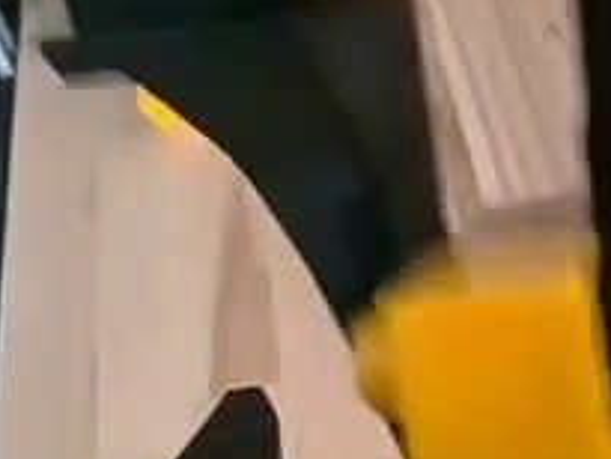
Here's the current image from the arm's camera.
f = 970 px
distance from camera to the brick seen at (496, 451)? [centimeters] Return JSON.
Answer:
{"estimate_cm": 9.3}
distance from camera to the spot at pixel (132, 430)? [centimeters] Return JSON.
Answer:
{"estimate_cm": 40.6}
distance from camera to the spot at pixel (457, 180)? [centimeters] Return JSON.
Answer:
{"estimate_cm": 39.6}
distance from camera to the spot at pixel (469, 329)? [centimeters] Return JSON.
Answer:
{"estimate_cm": 8.9}
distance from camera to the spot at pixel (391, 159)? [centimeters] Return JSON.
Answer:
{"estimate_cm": 12.5}
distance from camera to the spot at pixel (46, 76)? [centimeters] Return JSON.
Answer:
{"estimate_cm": 56.4}
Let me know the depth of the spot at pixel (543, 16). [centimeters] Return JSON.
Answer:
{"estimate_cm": 42.3}
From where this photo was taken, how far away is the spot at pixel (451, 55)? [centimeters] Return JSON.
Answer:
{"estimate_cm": 43.6}
